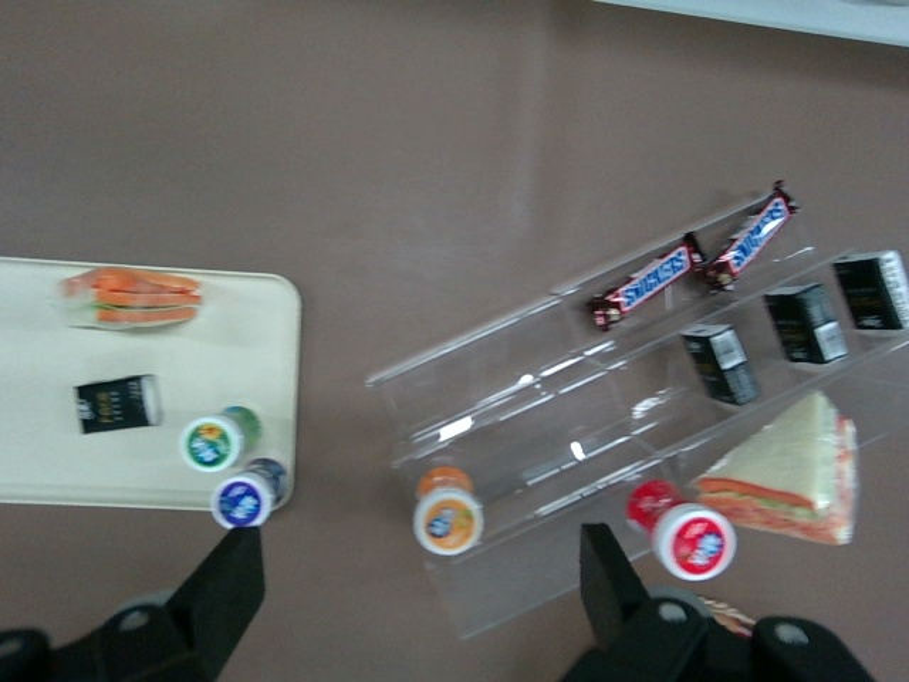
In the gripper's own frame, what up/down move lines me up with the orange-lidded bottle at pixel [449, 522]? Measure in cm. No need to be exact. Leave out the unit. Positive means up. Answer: -13
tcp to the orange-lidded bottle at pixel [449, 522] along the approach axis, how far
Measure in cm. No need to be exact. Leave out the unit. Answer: 28
